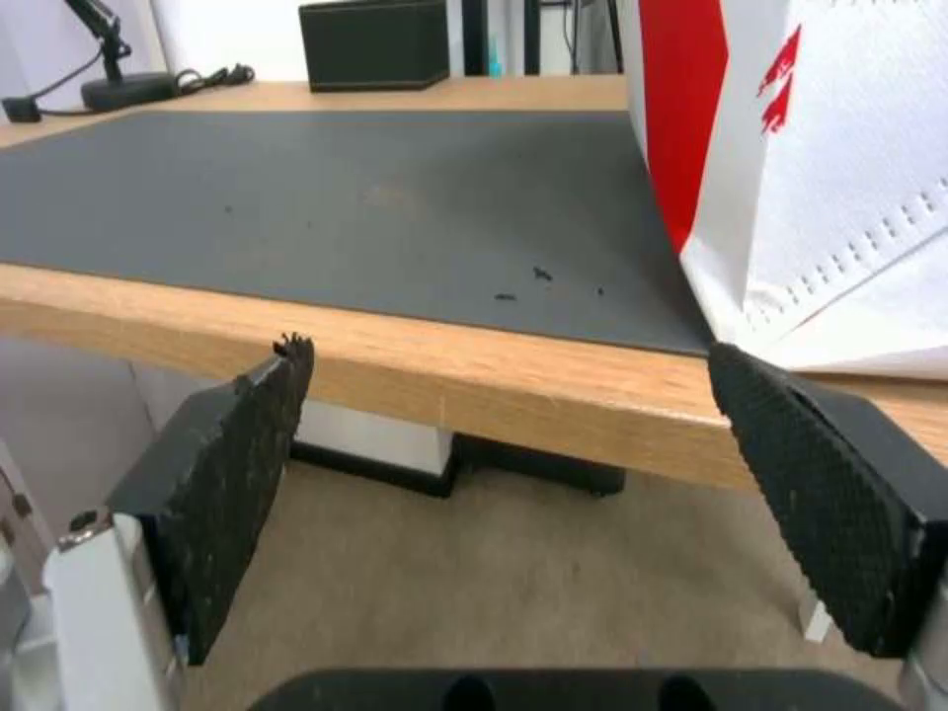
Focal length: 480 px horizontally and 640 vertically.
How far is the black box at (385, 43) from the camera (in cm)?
77.1
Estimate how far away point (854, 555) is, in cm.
8.0
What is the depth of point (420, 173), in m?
0.425
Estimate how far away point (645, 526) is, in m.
1.261
